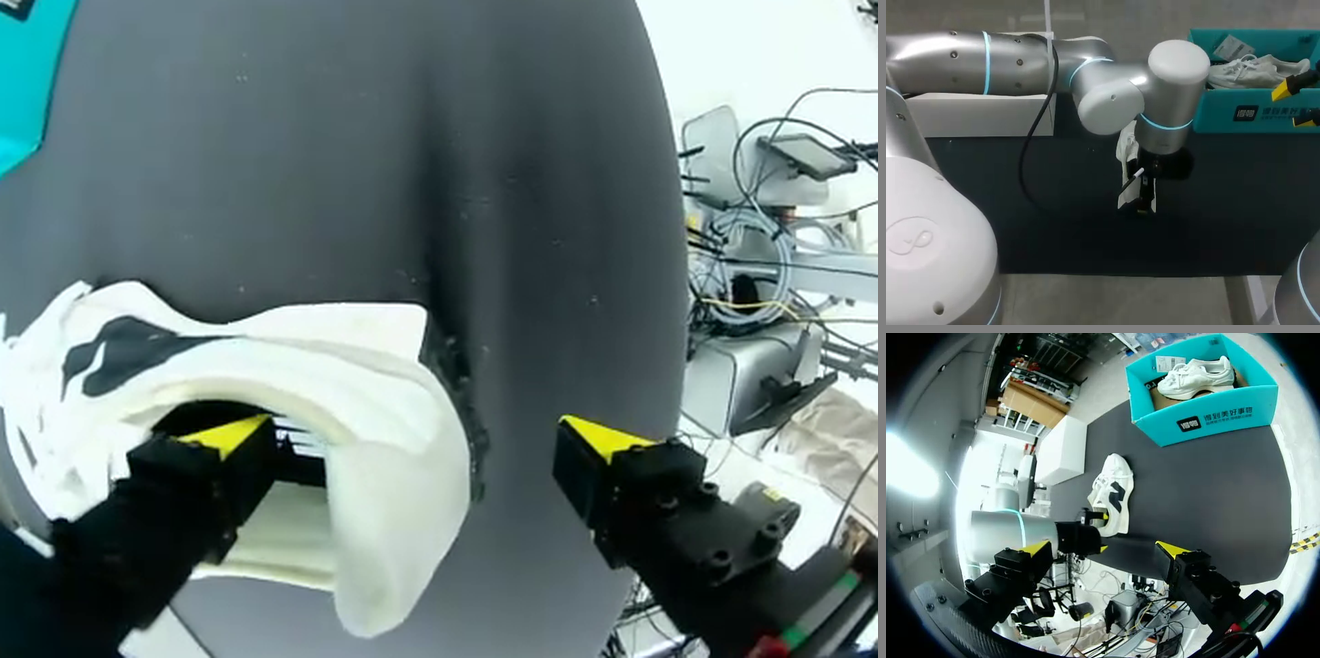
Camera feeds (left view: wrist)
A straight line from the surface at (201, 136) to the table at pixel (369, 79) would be 3.6 inches long.
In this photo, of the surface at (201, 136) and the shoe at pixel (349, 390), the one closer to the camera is the shoe at pixel (349, 390).
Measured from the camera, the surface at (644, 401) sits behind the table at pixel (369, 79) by 1.4 inches.
